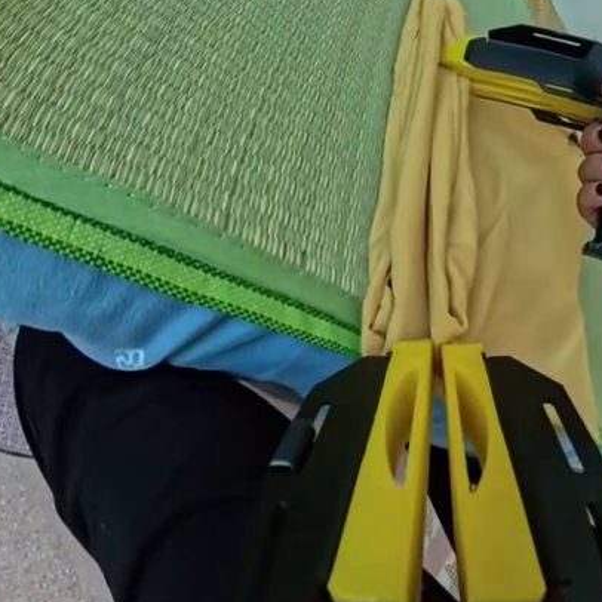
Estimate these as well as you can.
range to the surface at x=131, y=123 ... 7.3in
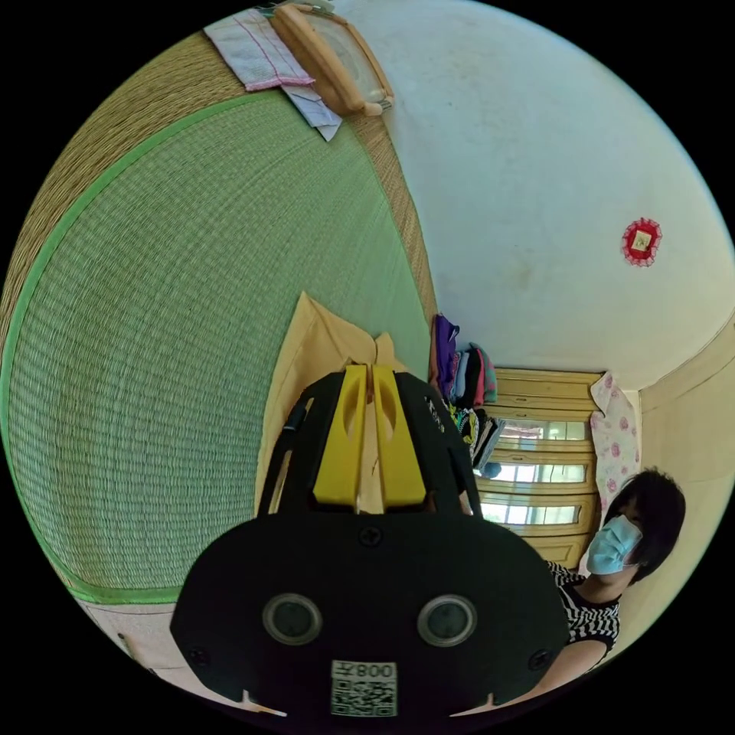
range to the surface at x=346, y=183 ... 14.2in
